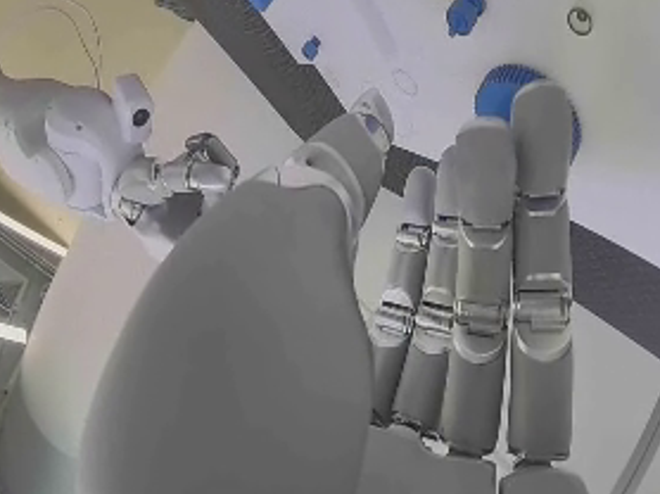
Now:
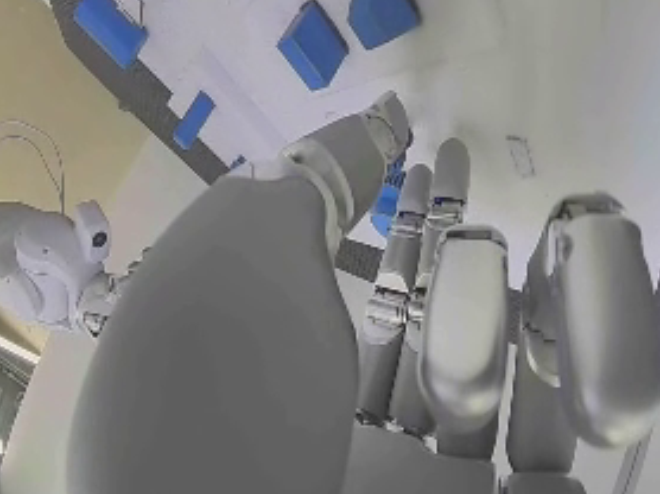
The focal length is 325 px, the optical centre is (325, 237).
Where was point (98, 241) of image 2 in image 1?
[139, 118]
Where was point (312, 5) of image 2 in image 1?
out of view
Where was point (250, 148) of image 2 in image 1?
[336, 25]
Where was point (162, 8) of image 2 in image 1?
out of view
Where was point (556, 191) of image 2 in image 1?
out of view
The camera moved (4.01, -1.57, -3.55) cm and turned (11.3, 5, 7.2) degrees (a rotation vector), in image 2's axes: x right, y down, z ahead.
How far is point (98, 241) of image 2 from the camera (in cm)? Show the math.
In image 1: (139, 118)
Lens distortion: too large to triangulate
Depth ≈ 29.9 cm
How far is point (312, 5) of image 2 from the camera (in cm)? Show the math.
In image 1: out of view, so can't triangulate
Depth ≈ 10.5 cm
